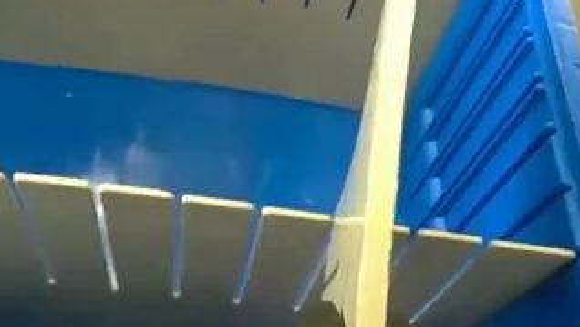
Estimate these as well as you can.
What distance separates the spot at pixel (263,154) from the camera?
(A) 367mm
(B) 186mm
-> (A) 367mm
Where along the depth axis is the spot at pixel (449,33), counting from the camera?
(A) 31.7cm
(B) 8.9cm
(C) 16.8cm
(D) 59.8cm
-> (A) 31.7cm
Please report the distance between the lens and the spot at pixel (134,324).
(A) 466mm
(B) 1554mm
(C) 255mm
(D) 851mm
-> (C) 255mm
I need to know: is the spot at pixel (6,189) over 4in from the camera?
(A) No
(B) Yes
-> (B) Yes
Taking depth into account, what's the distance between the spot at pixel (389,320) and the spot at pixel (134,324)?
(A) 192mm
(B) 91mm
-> (A) 192mm
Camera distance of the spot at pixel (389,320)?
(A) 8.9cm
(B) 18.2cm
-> (A) 8.9cm
